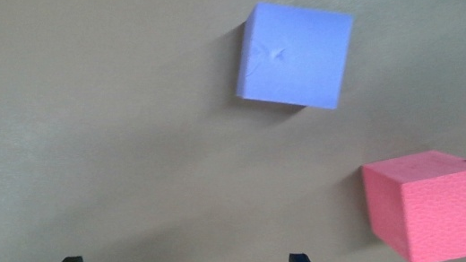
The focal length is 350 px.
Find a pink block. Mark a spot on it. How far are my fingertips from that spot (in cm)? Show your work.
Where the fingertips would meet: pixel (187, 261), depth ≈ 16.4 cm
Pink block: pixel (429, 198), depth ≈ 23.0 cm
Ahead = object depth - fingertip depth = 23.0 - 16.4 = 6.6 cm
Right of the fingertips ≈ 15.8 cm
Down from the fingertips ≈ -1.7 cm
Total distance = sqrt(ahead^2 + right^2 + down^2) = sqrt(6.6^2 + 15.8^2 + (-1.7)^2) = 17.2 cm
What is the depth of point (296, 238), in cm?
29.6
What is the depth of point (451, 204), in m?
0.231
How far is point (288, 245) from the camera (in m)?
0.296
